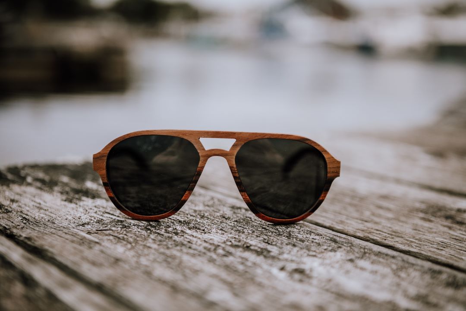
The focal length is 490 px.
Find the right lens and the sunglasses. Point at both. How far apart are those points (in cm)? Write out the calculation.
Right lens: at (151, 172), depth ~ 29.0 cm
Sunglasses: at (184, 158), depth ~ 28.9 cm
Difference across the image ~ 2.2 cm
Depth difference = 29.0 - 28.9 = 0.1 cm
Total distance = sqrt(difference across the image**2 + depth difference**2) = sqrt(2.2**2 + 0.1**2) = 2.2 cm
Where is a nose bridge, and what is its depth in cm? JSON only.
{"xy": [216, 153], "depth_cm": 28.8}
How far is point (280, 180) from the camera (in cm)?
29.5
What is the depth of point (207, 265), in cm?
22.6
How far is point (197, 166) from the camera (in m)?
0.288
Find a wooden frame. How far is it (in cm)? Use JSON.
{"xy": [205, 157], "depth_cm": 28.7}
